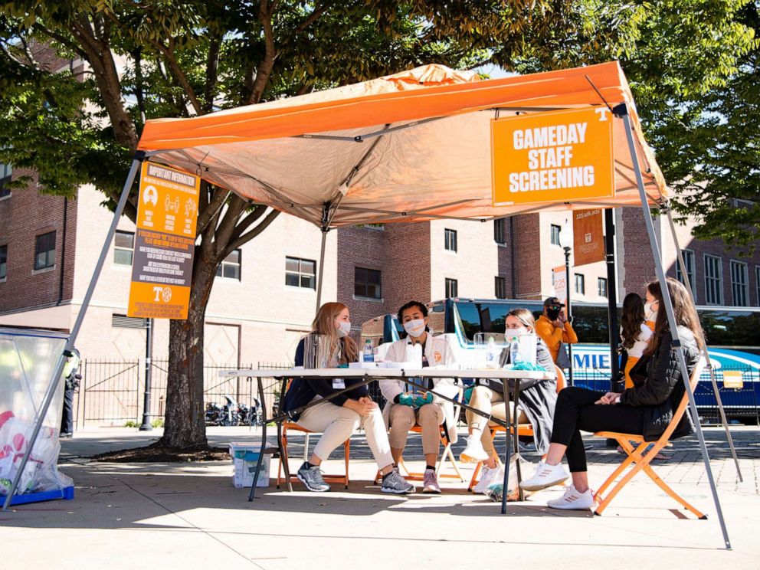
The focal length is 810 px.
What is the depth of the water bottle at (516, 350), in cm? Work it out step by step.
Opposite edges: (516, 337), (513, 364)
Actual size ≈ 21.8 cm
Apparent size = √((516 - 513)² + (364 - 337)²) = 27 px
Depth = focal length × actual size / apparent size = 810 × 21.8 / 27 = 654.0 cm
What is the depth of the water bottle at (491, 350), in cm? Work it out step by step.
Opposite edges: (491, 336), (492, 368)
Actual size ≈ 25.0 cm
Apparent size = √((492 - 491)² + (368 - 336)²) = 32 px
Depth = focal length × actual size / apparent size = 810 × 25.0 / 32 = 632.8 cm
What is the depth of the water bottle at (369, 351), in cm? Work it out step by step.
Opposite edges: (368, 339), (368, 362)
Actual size ≈ 18.8 cm
Apparent size = 362 - 339 = 23 px
Depth = focal length × actual size / apparent size = 810 × 18.8 / 23 = 662.1 cm
